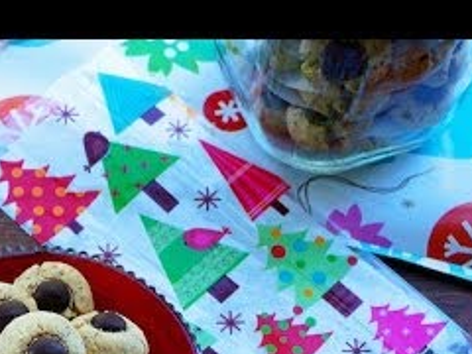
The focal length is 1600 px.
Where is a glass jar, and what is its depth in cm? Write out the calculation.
Pixel: (347, 95)
Edge pixels: (238, 99), (469, 83)
Span in the image = sqrt((469 - 238)^2 + (99 - 83)^2) = 232 px
Physical span ≈ 11.5 cm
Distance = focal length * physical span / span in the image = 1600 * 11.5 / 232 = 79.3 cm
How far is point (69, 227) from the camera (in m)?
0.83
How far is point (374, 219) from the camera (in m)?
0.83
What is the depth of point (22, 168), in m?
0.85
